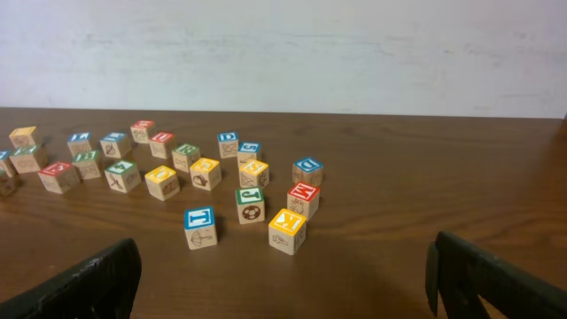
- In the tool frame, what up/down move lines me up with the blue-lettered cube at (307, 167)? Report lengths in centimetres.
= down 9.9
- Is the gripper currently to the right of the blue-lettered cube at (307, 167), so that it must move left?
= Nope.
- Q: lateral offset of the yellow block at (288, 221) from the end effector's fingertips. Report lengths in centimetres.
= right 0.7
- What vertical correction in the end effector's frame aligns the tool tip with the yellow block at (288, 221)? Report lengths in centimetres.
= down 11.1
